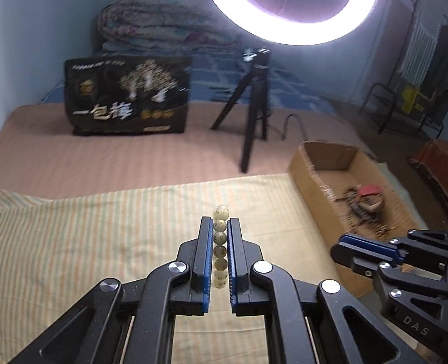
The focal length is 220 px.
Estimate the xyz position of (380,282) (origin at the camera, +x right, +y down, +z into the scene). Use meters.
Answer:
(0.099, 0.065, 0.102)

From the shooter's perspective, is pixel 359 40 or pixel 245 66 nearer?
pixel 245 66

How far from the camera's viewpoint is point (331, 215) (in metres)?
0.262

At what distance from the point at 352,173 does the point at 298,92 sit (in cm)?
49.6

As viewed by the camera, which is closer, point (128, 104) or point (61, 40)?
point (128, 104)

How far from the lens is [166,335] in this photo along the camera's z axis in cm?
5.3

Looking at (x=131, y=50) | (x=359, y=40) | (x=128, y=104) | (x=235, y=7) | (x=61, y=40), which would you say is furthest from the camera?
(x=359, y=40)

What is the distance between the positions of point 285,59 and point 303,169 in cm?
157.2

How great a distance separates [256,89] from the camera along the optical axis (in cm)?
32.3

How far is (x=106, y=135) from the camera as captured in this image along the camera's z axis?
36.8 cm

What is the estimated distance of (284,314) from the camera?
0.057m

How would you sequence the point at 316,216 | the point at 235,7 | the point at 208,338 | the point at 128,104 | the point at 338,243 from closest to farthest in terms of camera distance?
the point at 338,243
the point at 208,338
the point at 235,7
the point at 316,216
the point at 128,104

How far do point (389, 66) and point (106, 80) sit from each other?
8.316 ft

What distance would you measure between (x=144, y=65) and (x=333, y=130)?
0.514 metres

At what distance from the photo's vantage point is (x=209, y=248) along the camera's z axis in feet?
0.313

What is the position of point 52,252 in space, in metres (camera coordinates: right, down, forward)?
(-0.206, 0.090, 0.197)

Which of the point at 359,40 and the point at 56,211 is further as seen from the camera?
the point at 359,40

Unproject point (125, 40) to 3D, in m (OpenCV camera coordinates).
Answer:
(-0.455, -0.646, 0.789)

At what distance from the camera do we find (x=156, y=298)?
0.064m

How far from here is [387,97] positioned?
65.42 inches

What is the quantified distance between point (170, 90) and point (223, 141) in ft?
0.467

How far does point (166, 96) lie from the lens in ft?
1.158

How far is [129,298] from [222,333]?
171 mm
